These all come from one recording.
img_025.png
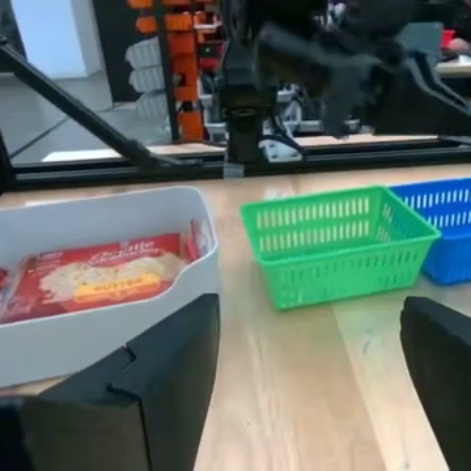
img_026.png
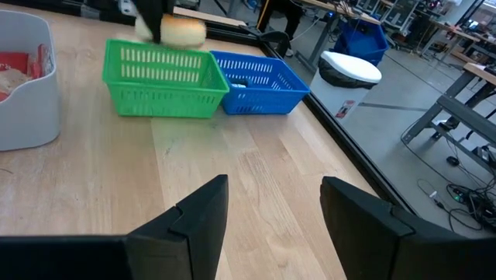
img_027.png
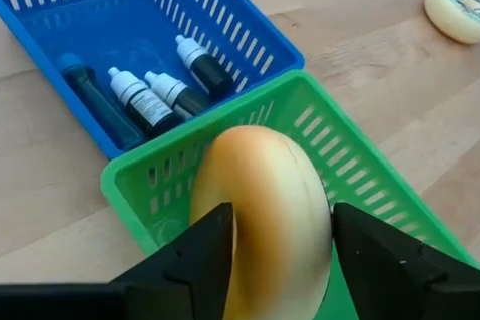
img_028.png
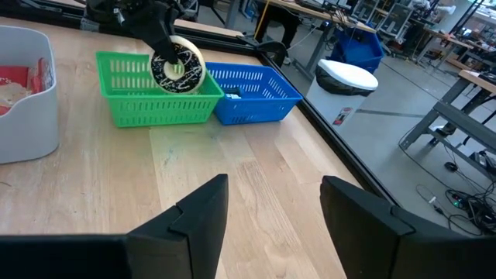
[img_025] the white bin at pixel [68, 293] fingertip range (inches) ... 10
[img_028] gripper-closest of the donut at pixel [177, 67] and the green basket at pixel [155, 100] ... green basket
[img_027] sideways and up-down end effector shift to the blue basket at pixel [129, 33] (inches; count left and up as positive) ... (4, 2)
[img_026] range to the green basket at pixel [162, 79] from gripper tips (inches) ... 14
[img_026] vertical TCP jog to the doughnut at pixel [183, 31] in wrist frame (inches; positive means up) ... 3
